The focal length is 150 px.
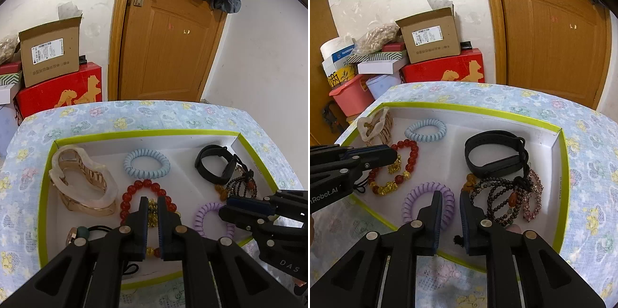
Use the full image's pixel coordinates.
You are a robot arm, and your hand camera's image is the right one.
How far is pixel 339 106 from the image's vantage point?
22.70 inches

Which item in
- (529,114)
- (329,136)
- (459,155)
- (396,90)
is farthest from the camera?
(329,136)

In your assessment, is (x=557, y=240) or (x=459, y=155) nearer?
(x=557, y=240)

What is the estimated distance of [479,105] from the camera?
0.226 metres

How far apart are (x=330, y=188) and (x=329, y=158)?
74 millimetres

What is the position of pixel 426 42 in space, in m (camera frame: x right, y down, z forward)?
(-0.153, -0.509, 0.503)

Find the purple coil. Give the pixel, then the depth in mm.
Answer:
[415, 196], 133 mm

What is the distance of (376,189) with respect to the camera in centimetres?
13.9

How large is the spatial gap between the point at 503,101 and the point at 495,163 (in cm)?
14.5

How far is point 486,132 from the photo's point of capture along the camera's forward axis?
0.531ft

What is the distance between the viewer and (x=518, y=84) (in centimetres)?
77.9

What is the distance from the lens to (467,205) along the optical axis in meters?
0.098

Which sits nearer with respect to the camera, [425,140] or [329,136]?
[425,140]

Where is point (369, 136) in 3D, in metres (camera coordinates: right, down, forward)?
(-0.117, -0.023, 0.153)

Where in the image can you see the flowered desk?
(593, 147)

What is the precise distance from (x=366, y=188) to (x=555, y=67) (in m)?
1.024

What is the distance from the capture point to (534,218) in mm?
111

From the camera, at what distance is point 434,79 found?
64.9 cm

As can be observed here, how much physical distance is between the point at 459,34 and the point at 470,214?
0.845m
